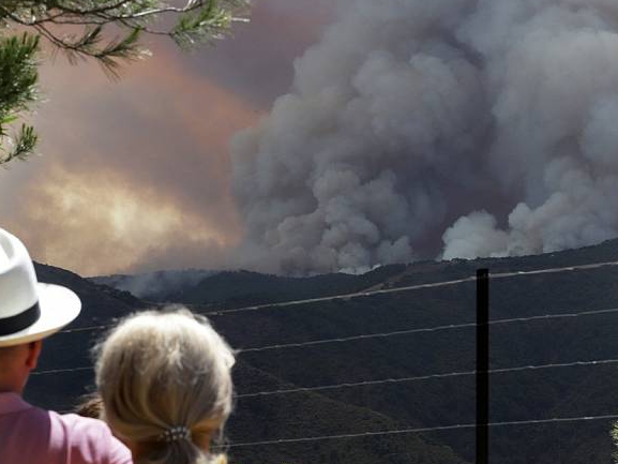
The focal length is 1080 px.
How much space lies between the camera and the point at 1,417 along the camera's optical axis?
1503 mm

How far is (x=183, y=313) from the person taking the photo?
139 cm

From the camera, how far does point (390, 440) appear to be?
47998mm

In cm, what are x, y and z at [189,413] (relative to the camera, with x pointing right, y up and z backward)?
(-14, -21, -123)

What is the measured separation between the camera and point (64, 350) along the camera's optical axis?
5308cm

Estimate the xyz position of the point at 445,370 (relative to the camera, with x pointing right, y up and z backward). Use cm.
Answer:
(941, -956, -7485)

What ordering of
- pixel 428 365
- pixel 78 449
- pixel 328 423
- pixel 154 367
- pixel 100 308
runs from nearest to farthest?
pixel 154 367 < pixel 78 449 < pixel 328 423 < pixel 100 308 < pixel 428 365

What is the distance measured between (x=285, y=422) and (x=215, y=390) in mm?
49510

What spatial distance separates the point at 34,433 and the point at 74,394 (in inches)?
2279

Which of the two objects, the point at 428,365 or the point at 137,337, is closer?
the point at 137,337

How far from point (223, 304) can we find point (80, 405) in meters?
75.7

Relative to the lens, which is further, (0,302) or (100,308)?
(100,308)

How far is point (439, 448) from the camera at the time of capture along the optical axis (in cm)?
4855

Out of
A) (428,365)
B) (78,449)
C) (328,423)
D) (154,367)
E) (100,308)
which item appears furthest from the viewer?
(428,365)

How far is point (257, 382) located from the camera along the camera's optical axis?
177ft

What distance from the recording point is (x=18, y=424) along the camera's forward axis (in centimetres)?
150

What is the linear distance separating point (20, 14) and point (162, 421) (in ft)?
13.9

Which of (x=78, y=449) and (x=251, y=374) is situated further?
(x=251, y=374)

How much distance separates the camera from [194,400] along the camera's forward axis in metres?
1.23

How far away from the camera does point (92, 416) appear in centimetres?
200

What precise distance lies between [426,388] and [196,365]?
7297 centimetres

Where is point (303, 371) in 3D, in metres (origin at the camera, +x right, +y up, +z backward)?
(-0.35, -8.99, -69.64)

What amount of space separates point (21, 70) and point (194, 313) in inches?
145
